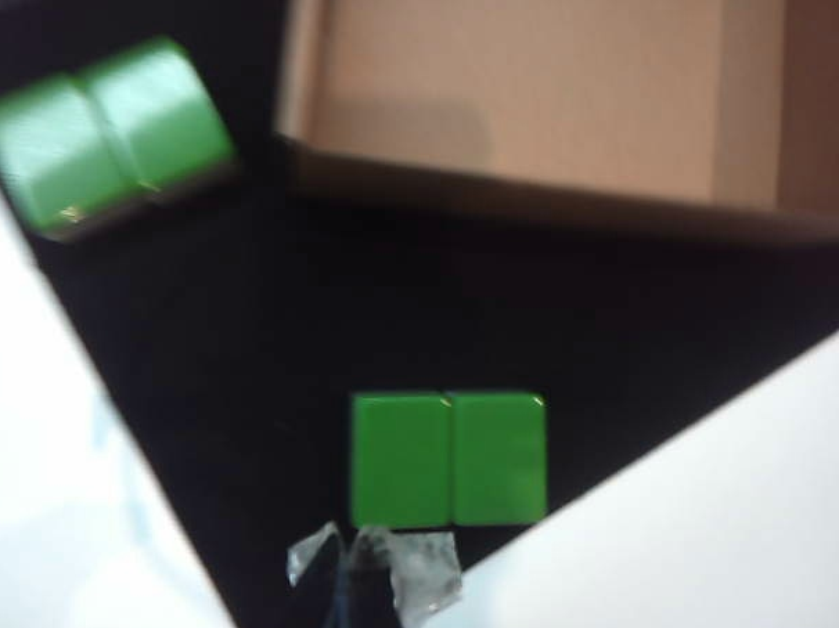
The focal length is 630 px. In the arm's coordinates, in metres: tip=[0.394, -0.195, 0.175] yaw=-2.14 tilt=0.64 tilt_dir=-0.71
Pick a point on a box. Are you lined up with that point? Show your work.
Box: pixel (652, 104)
Spot straight below the gripper: (340, 460)
Error right in the picture ≈ 0.120 m
Error up in the picture ≈ 0.143 m
Picture right, in the arm's axes = (cos(yaw), sin(yaw)) = (cos(-2.14), sin(-2.14)) = (-0.539, -0.842)
Picture up, in the arm's axes = (-sin(yaw), cos(yaw)) = (0.842, -0.539)
Move = error right × picture right + error up × picture up = 0.120 × (-0.539, -0.842) + 0.143 × (0.842, -0.539) = (0.056, -0.178) m
Goal = tip + move = (0.394, -0.195) + (0.056, -0.178) = (0.450, -0.373) m
Length of the move = √(0.056² + (-0.178)²) = 0.187 m
Lined up (within 0.02 m)? 0.187 ≥ 0.02, so no
